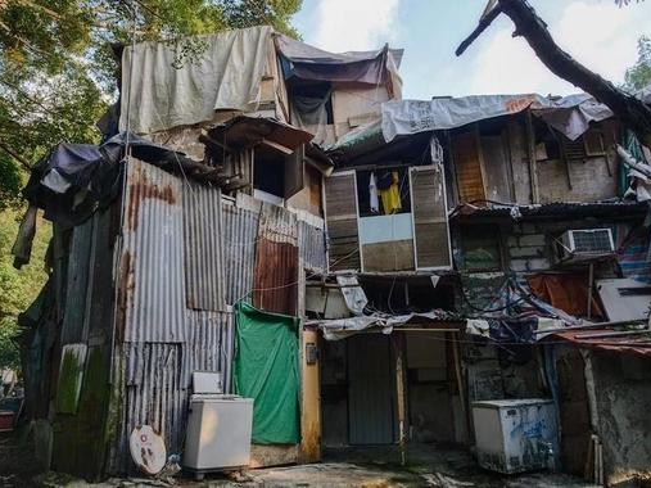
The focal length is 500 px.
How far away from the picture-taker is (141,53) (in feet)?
42.0

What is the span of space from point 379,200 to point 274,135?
365cm

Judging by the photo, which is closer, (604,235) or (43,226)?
(604,235)

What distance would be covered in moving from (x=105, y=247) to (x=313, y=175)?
19.2ft

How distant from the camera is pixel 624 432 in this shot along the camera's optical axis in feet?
28.8

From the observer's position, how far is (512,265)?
42.8 feet

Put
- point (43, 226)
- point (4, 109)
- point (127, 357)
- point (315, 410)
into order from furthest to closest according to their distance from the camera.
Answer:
point (43, 226), point (4, 109), point (315, 410), point (127, 357)

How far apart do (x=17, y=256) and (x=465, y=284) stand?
33.9 feet

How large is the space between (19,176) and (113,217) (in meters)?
6.81

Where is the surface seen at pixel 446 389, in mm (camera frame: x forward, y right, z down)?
(13414, 3245, 3911)

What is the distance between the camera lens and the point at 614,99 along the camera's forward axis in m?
3.77

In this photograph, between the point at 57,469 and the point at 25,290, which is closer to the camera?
the point at 57,469

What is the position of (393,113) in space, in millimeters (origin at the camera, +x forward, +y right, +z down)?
(13496, 1836, -3507)

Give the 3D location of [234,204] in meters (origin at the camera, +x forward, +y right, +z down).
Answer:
(10.66, -1.90, -0.82)

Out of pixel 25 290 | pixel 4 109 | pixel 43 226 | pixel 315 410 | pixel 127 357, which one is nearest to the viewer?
pixel 127 357

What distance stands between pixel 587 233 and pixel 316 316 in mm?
6977

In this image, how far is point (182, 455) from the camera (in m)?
8.28

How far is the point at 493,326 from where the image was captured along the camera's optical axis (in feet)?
37.0

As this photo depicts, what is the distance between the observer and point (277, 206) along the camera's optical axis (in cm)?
1153

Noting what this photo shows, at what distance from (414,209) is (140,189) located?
22.7 ft

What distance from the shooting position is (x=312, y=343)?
1111cm

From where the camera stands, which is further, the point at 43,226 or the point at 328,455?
the point at 43,226

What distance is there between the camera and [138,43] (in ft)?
41.8
